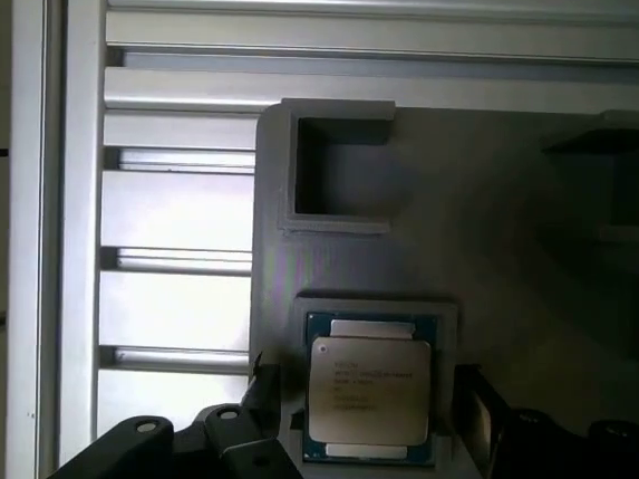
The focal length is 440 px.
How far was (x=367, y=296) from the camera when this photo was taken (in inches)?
6.48

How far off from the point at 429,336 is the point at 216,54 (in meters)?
0.134

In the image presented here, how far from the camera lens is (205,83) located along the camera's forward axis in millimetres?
173

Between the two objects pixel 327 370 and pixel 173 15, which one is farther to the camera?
pixel 173 15

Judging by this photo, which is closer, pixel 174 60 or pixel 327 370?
pixel 327 370

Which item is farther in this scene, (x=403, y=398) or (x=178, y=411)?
(x=178, y=411)

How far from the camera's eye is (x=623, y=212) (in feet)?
0.510

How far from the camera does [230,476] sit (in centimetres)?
8.6

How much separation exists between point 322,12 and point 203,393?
0.157 meters

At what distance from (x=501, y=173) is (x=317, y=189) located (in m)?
0.069

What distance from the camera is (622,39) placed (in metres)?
0.165

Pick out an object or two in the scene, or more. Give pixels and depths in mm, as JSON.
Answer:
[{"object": "cpu", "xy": [368, 389], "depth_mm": 151}]

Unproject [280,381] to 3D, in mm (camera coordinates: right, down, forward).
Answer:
(-14, 52, 161)

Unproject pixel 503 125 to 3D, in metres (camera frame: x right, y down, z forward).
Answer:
(0.069, -0.043, 0.163)

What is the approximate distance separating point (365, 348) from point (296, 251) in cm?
4.3

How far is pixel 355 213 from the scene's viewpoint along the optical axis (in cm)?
16.5

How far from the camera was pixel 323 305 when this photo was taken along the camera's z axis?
0.509 ft

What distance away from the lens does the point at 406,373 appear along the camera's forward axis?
5.94 inches
